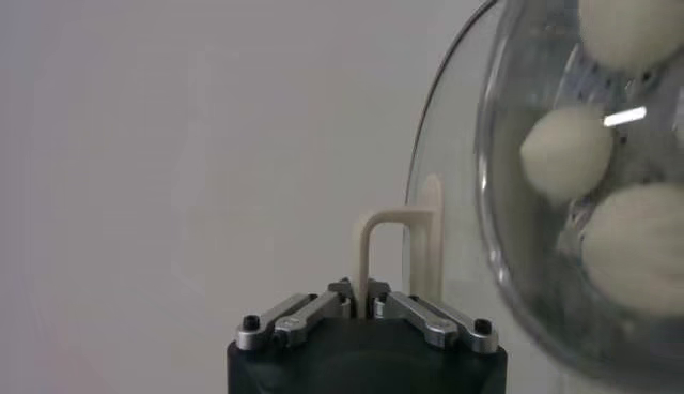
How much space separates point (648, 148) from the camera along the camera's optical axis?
220 mm

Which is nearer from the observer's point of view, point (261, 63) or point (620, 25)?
point (620, 25)

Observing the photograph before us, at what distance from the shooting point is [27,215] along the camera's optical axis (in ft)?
1.692

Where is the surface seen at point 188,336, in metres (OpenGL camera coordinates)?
(-0.222, -0.197, -0.500)

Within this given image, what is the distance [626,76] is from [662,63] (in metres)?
0.019

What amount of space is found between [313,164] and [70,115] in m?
0.377

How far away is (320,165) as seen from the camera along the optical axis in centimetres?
51.6

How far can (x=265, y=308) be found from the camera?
1.651ft

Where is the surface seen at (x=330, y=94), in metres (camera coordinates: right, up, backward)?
(-0.019, 0.154, -0.523)

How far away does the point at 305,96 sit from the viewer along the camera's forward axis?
523mm

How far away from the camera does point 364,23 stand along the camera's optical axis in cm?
53.0

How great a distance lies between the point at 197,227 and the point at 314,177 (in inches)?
7.35

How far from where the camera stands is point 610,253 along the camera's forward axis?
0.633ft

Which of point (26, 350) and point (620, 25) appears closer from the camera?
point (620, 25)

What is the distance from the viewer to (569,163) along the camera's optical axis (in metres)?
0.245

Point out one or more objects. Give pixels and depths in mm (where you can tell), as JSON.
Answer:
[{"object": "baozi", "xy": [565, 150], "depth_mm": 244}, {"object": "lid", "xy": [454, 161]}]

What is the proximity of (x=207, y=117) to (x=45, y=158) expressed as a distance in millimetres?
252
